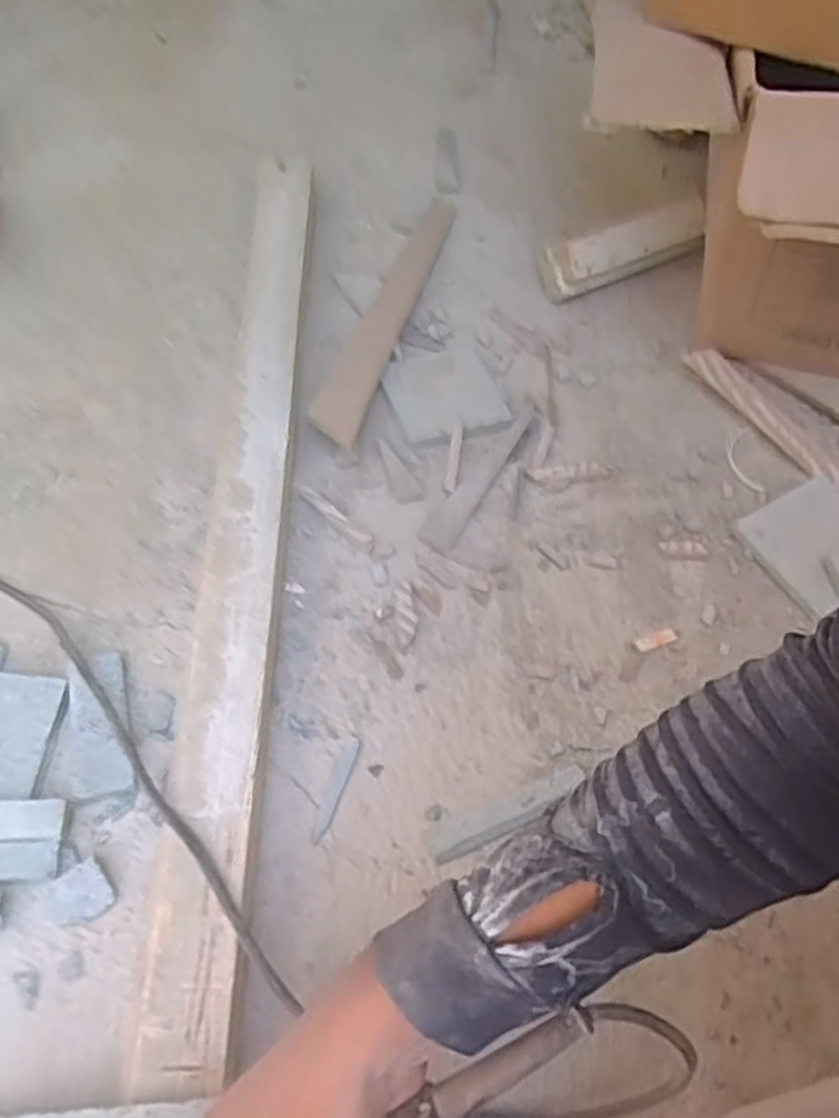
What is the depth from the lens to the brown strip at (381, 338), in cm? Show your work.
Opposite edges: (437, 199), (329, 439)
Real size across the view ≈ 24.9 cm
Size in pixels = √((437 − 329)² + (439 − 199)²) = 263 px
Focal length ≈ 800 px
Distance from the camera = focal length × real size ÷ size in pixels = 800 × 24.9 ÷ 263 = 75.7 cm
